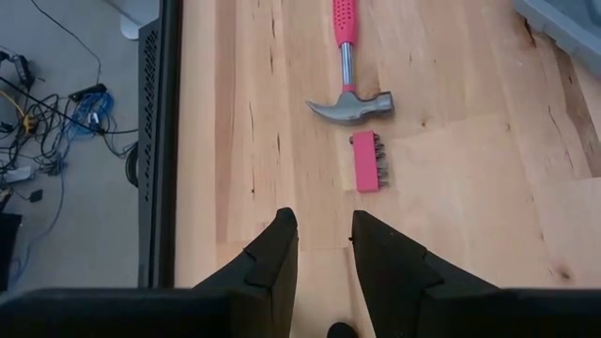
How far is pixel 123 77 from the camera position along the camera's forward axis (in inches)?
67.32

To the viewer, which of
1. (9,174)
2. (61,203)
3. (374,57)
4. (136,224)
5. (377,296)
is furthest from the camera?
(9,174)

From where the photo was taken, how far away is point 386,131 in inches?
10.01

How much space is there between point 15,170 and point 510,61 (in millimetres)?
2635

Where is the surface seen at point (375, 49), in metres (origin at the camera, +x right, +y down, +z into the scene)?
(0.066, -0.111, 0.274)

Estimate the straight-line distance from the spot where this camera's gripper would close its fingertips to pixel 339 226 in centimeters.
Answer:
14.7

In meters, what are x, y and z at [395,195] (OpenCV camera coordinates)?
(0.074, 0.019, 0.241)

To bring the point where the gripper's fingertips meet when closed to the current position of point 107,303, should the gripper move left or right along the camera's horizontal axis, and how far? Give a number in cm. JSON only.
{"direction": "left", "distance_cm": 3.2}

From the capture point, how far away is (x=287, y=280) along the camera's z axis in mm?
69

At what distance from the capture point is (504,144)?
21.9 cm

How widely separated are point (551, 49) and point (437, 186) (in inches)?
5.06

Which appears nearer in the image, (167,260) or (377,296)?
(377,296)

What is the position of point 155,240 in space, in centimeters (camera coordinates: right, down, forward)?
(-14.9, 7.0, 30.6)

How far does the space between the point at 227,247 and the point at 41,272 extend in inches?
77.54

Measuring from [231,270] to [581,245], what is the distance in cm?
23.2

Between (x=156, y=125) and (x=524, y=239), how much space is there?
1.167ft

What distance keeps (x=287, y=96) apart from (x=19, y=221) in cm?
231.6

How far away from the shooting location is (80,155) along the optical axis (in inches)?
67.70

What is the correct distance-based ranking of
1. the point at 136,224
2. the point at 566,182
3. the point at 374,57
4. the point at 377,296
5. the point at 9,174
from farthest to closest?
1. the point at 9,174
2. the point at 136,224
3. the point at 374,57
4. the point at 566,182
5. the point at 377,296

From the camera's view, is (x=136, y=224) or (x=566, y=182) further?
(x=136, y=224)

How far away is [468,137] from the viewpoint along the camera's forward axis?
229 mm

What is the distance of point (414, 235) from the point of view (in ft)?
0.75

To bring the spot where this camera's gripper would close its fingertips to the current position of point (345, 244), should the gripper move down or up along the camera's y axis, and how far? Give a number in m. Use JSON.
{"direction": "down", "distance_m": 0.040}

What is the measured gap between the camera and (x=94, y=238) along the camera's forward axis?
1.54 meters

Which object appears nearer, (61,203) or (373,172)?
(373,172)

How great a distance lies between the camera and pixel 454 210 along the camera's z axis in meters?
0.22

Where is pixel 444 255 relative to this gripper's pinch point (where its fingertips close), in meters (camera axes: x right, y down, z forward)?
(0.093, 0.042, 0.109)
